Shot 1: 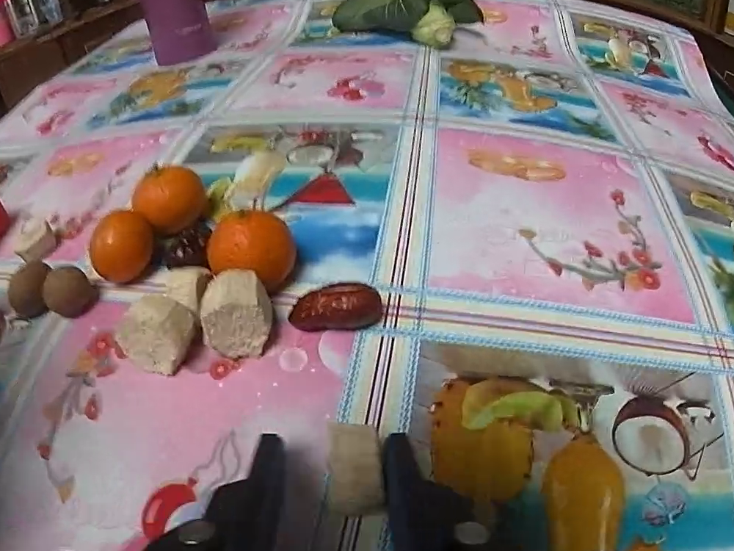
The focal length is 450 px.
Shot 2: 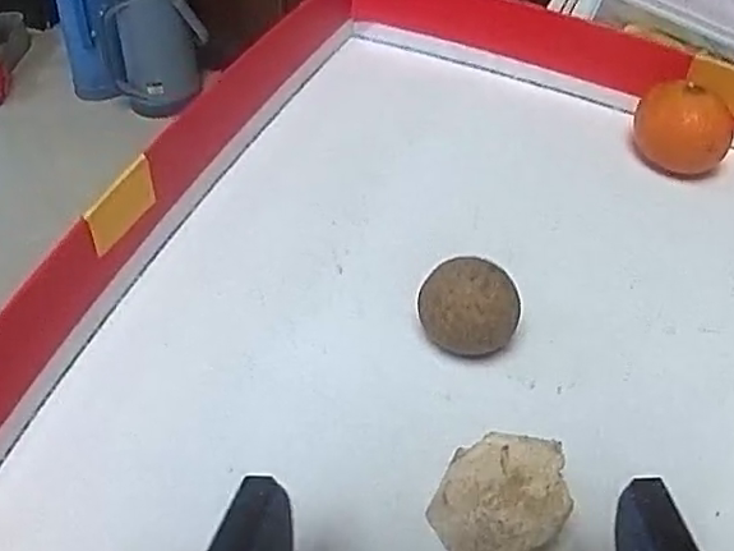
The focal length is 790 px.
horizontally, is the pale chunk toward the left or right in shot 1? Left
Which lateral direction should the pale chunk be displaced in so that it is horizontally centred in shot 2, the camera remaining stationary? Left
